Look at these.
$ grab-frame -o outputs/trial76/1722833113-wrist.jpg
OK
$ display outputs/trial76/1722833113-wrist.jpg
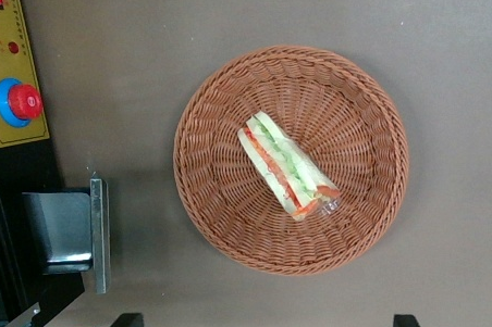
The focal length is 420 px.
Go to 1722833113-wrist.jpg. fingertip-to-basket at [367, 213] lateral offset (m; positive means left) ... -0.099
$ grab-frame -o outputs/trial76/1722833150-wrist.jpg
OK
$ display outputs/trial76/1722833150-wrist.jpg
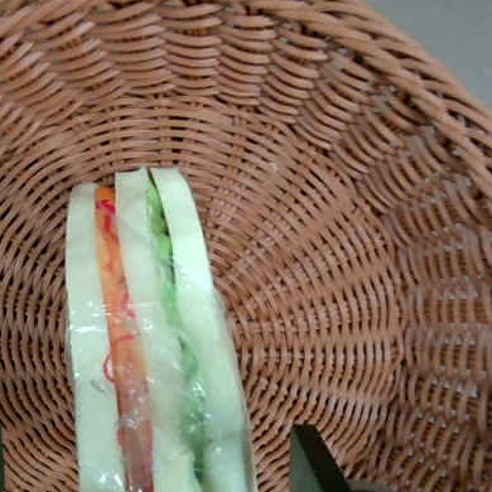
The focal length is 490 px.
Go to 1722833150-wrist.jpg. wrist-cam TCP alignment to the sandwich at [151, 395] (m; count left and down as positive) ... [-0.002, -0.021]
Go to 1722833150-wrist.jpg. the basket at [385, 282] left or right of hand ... right
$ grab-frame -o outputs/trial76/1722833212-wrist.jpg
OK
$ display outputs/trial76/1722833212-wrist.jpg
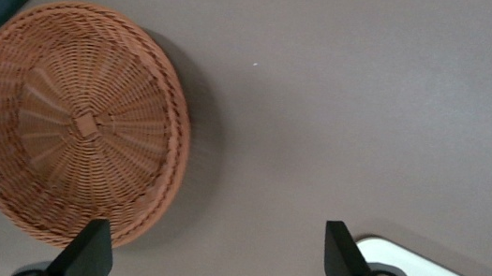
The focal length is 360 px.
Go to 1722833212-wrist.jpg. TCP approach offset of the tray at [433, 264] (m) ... 0.218
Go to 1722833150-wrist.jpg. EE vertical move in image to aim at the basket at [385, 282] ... up
